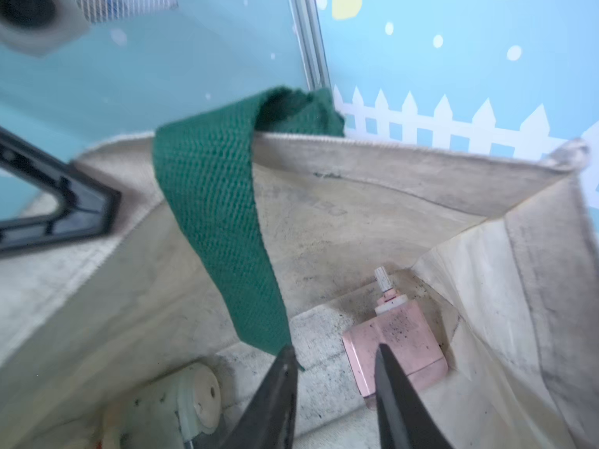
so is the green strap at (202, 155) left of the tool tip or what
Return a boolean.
True
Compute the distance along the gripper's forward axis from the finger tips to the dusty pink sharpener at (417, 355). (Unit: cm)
Approx. 7.8 centimeters.
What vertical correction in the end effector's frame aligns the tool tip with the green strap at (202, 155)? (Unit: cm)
The up/down move of the end effector in its own frame that lines it up with the green strap at (202, 155) is 6.7 centimeters up.
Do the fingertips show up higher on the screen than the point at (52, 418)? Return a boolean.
True.
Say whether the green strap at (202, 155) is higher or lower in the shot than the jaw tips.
In the shot, the green strap at (202, 155) appears higher than the jaw tips.
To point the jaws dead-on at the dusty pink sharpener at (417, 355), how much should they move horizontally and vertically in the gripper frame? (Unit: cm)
The gripper should go 6.2 centimeters to the right and 9.6 centimeters down.
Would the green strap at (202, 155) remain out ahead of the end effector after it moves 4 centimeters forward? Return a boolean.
False
